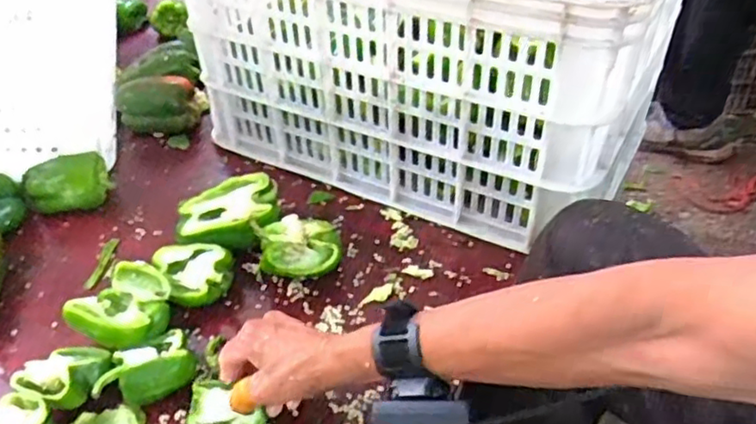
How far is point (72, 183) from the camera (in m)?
0.766
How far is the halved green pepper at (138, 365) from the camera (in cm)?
57.5
